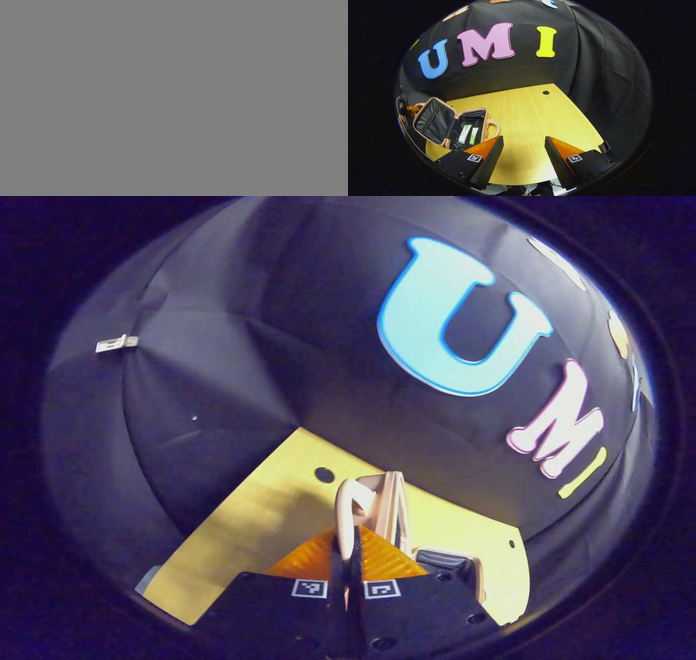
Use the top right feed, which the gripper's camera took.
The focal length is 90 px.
* **the spot at pixel (x=492, y=95) distance from viewpoint (m):** 0.71
* **the spot at pixel (x=571, y=150) distance to camera (m):** 0.08
* **the yellow wooden table @ (x=533, y=117) camera distance (m):** 0.49
